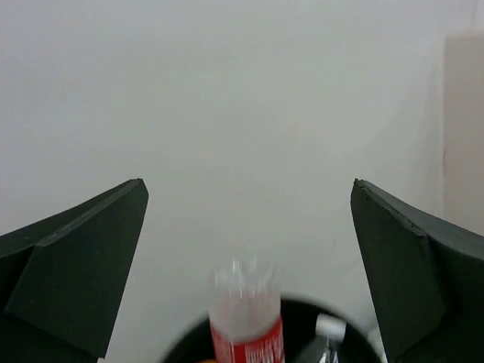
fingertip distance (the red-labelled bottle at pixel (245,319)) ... 190 millimeters.
